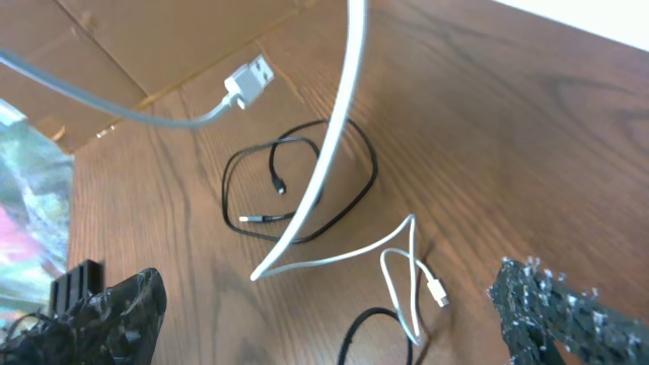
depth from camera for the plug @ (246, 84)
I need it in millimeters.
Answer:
149
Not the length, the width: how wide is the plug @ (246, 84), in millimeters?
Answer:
14
